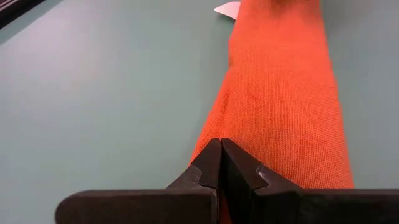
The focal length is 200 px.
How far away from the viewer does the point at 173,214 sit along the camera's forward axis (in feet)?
0.119

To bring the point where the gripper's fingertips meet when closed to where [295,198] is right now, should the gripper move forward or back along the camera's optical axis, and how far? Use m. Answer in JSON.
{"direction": "back", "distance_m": 0.072}

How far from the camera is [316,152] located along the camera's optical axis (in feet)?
0.349

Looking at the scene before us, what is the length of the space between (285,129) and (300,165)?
2.1 centimetres

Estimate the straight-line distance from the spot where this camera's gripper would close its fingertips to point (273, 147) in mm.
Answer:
30

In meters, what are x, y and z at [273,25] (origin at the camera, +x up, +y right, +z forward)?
(0.072, 0.058, 0.162)

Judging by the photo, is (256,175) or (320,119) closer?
(256,175)

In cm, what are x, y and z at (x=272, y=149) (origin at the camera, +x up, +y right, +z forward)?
(-2.0, 3.9, 11.0)

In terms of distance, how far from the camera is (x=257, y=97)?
0.425 ft

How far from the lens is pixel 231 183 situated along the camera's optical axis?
8.1 centimetres

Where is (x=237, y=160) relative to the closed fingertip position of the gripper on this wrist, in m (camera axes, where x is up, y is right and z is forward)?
(0.001, 0.004, -0.031)

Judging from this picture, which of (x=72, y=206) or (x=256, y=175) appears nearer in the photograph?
(x=72, y=206)

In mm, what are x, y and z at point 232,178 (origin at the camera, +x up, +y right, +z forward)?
(-25, 12, 79)

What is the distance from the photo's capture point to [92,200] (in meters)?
0.035

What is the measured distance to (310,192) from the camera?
0.116 ft

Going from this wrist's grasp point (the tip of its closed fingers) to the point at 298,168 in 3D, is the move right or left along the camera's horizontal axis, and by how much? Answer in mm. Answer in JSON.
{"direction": "right", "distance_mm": 40}

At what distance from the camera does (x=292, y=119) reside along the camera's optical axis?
0.380 feet

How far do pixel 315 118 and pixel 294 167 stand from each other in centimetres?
3.3

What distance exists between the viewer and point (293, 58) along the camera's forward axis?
14.3cm

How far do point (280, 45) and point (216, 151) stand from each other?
106mm

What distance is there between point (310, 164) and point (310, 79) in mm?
58

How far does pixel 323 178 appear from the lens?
0.101 metres

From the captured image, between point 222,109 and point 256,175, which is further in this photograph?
point 222,109

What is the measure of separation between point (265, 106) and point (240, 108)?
1.6 centimetres

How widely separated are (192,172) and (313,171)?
2.74 inches

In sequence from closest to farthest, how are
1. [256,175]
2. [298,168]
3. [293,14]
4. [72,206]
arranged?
[72,206] → [256,175] → [298,168] → [293,14]

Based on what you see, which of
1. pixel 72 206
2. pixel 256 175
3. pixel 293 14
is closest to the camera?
pixel 72 206
